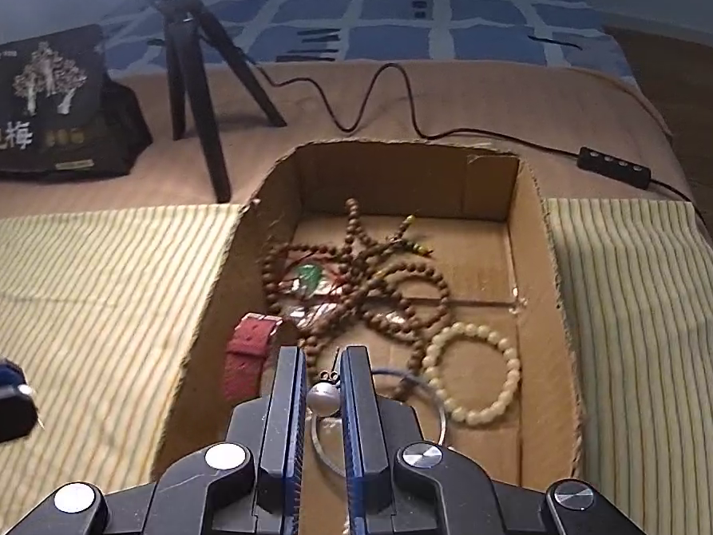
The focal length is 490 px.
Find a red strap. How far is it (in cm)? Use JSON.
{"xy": [249, 354], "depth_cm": 22.8}
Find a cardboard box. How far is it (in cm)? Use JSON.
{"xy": [540, 247], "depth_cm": 25.9}
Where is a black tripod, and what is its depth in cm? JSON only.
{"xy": [189, 79], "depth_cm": 38.0}
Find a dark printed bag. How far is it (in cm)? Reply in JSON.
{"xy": [45, 115], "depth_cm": 43.0}
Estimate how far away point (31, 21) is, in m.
0.771
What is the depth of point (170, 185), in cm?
43.7
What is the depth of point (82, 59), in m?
0.404
